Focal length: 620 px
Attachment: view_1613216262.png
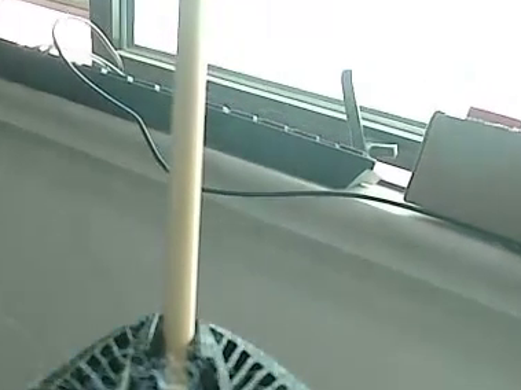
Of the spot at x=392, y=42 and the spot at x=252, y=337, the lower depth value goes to the spot at x=252, y=337.
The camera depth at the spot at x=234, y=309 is 39 cm.
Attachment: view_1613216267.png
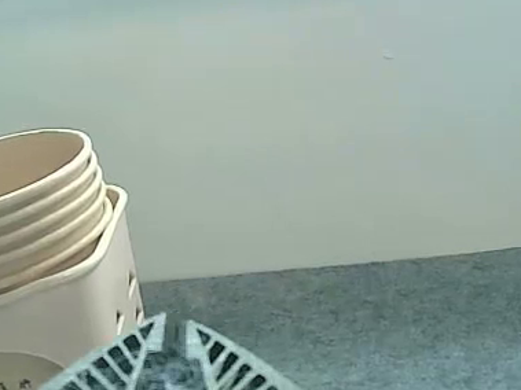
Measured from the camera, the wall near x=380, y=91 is 44 cm away.
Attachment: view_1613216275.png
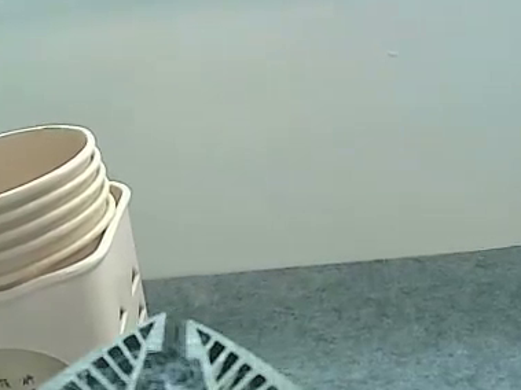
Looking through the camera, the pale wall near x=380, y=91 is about 44 cm away.
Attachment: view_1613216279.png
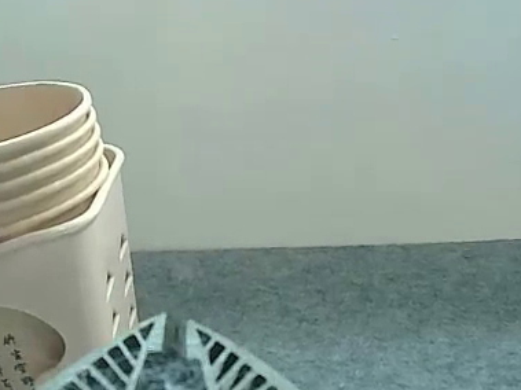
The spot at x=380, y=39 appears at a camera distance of 42 cm.
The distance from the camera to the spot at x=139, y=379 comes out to 11 cm.
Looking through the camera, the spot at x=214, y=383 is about 11 cm away.
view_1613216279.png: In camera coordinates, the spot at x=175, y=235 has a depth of 48 cm.
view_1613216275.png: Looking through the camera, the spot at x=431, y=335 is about 39 cm away.
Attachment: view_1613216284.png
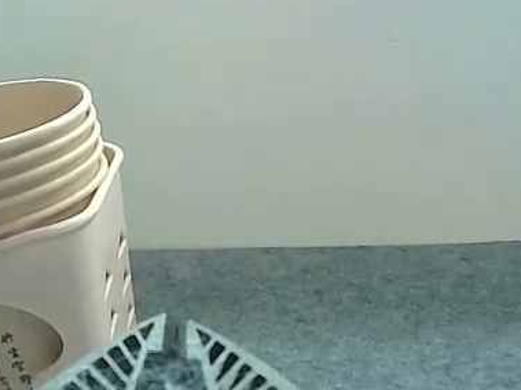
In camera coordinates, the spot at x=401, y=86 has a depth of 44 cm.
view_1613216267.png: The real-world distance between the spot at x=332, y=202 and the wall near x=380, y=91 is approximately 9 cm.
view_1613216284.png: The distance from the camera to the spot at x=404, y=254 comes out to 47 cm.
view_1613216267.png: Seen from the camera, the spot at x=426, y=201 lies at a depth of 47 cm.
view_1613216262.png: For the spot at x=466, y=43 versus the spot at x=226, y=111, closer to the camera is the spot at x=226, y=111.
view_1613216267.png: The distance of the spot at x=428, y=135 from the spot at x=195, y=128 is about 16 cm.
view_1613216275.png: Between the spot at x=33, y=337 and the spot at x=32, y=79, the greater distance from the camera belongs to the spot at x=32, y=79.
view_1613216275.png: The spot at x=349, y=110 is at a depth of 44 cm.
